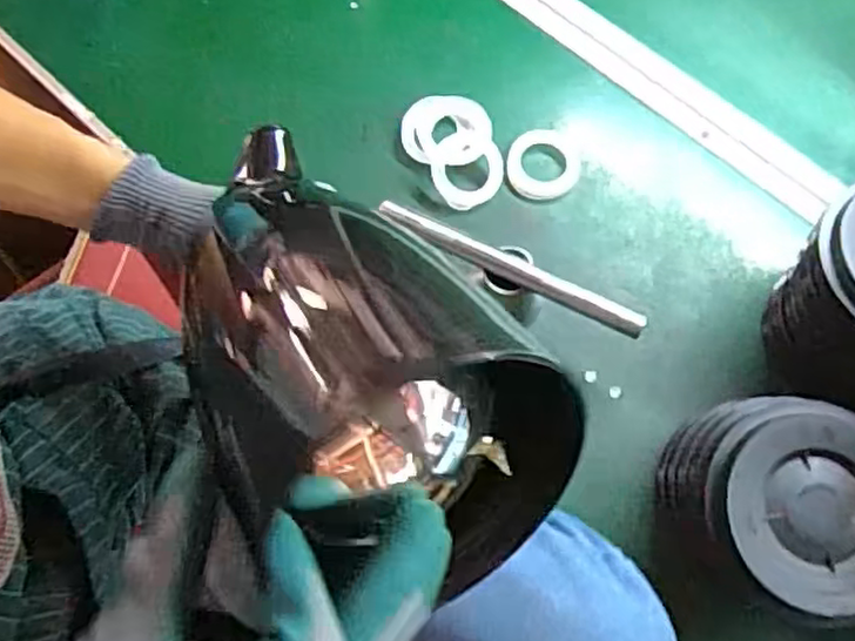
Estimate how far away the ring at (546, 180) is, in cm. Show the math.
Endpoints: (505, 165), (581, 165)
Real span ≈ 6.3 cm
Span in pixels = 581 - 505 = 76 px
Focal length ≈ 780 px
Depth = focal length × real span / span in pixels = 780 × 6.3 / 76 = 64.7 cm
